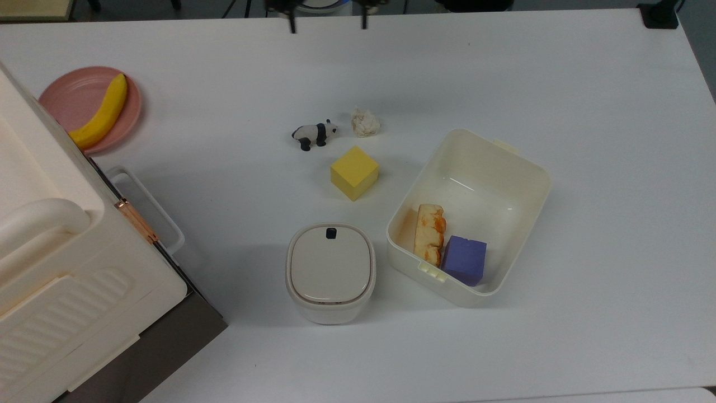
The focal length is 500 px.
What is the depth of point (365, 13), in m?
0.626
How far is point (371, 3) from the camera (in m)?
0.611
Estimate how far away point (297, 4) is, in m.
0.597
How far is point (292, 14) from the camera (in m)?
0.622
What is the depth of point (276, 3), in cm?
60.7
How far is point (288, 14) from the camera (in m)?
0.618
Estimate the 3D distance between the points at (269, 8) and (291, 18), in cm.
3.2
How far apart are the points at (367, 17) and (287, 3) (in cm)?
10.4
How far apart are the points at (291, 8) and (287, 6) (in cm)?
0.6
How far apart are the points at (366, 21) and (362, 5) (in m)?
0.030
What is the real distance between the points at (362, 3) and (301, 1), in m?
0.074
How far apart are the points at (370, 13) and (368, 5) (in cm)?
2.1
